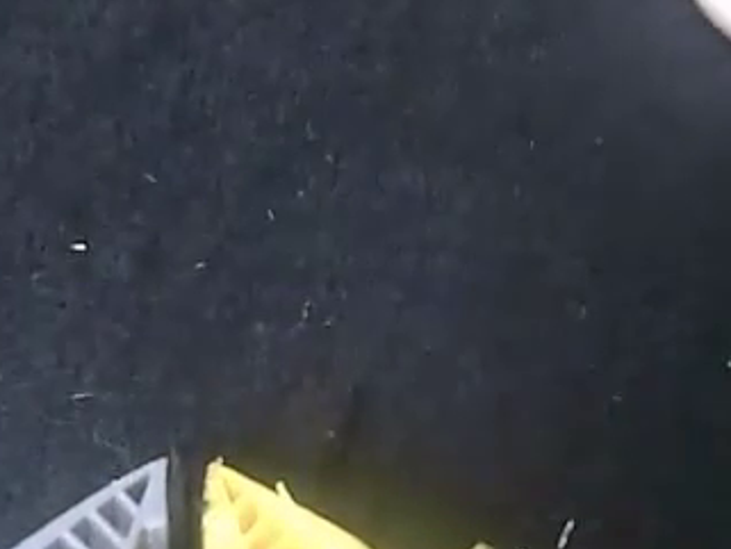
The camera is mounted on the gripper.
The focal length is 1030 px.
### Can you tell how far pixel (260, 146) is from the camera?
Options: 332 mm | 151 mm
151 mm

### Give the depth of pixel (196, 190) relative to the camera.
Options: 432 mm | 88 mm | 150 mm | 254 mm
150 mm

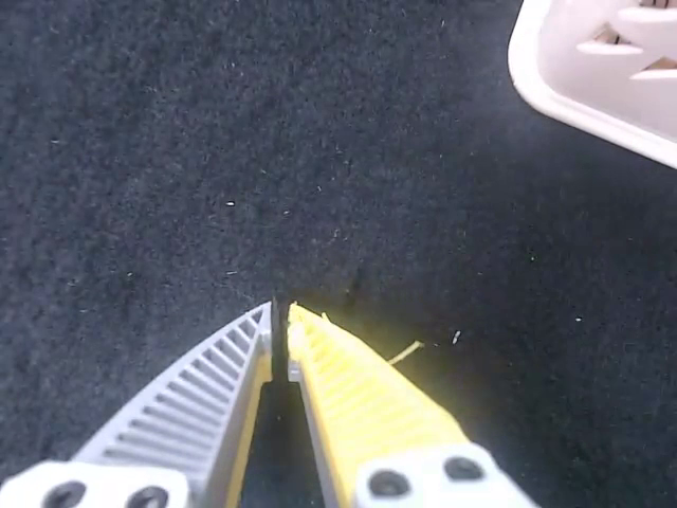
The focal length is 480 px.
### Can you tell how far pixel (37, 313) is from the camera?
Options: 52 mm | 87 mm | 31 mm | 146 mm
146 mm

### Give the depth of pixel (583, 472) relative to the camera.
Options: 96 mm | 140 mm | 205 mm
140 mm

